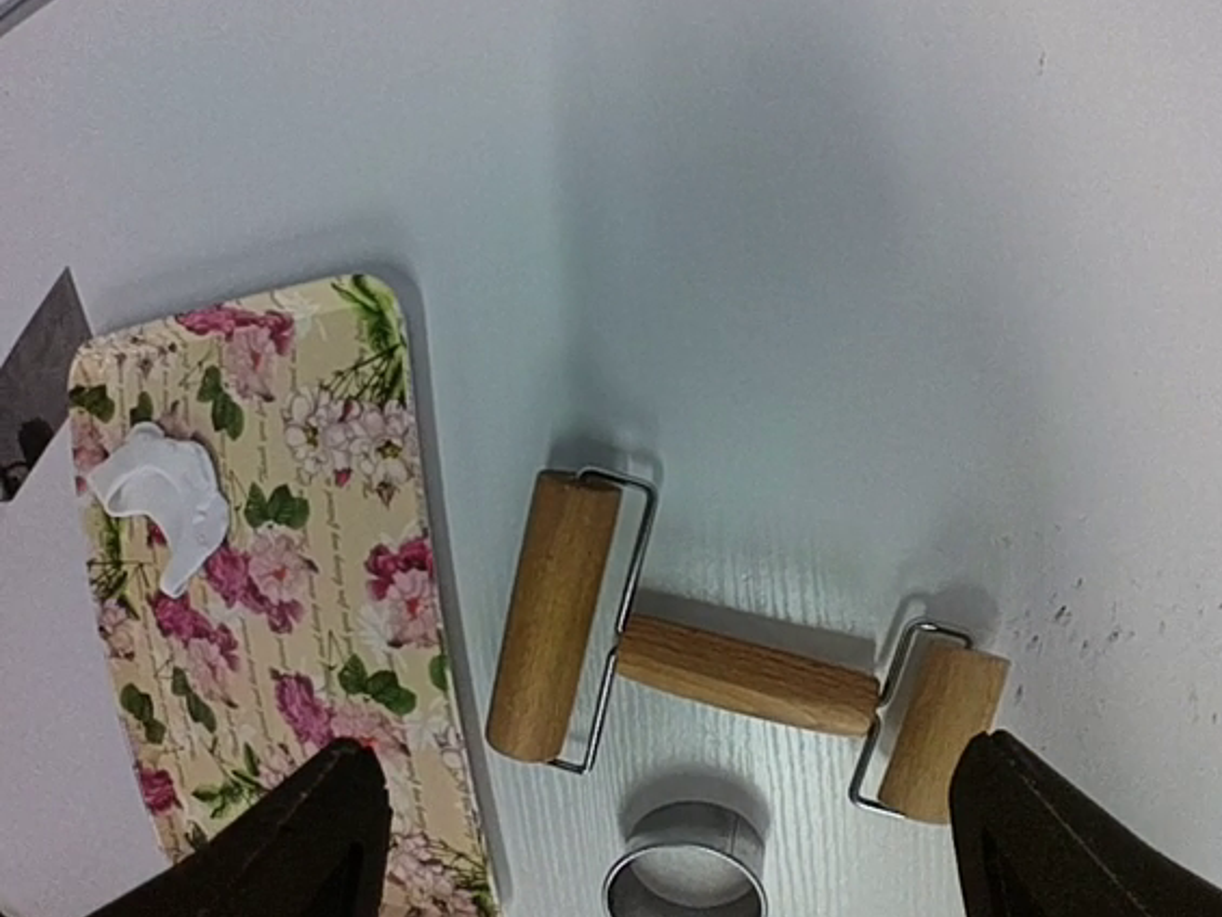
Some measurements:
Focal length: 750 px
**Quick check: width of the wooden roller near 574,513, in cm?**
2.9 cm.

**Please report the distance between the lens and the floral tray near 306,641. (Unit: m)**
0.283 m.

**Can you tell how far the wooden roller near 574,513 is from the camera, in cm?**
24.1 cm.

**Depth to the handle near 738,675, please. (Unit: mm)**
234 mm.

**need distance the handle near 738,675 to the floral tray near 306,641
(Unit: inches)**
7.3 in.

